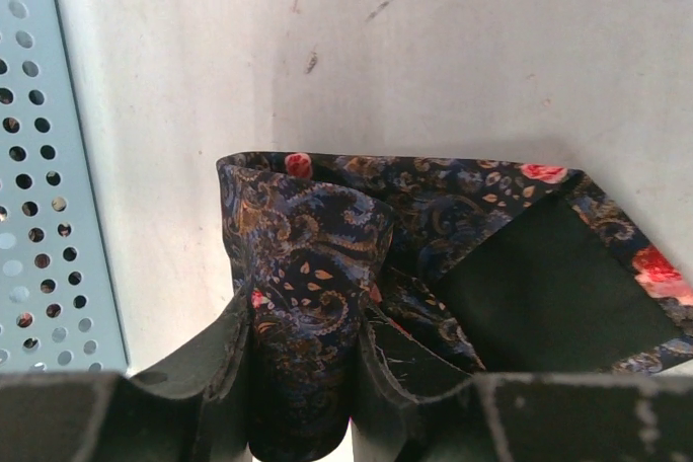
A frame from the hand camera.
Question: Need depth of the pink flower located at (660, 278) from the camera. Roughly is fine.
Answer: 111 mm

Question: On which side, left or right, of the fingers is the pink flower located at (660, 278)?
Answer: right

